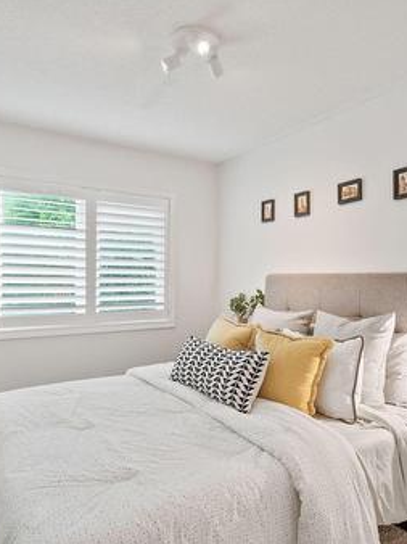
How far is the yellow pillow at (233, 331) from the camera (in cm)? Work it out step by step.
Edge pixels: (208, 330), (252, 342)
True size ~ 28.5 cm
Apparent size = sqrt((252 - 208)**2 + (342 - 330)**2) = 46 px
Focal length ~ 420 px
Distance from the camera = focal length * true size / apparent size = 420 * 28.5 / 46 = 260.2 cm
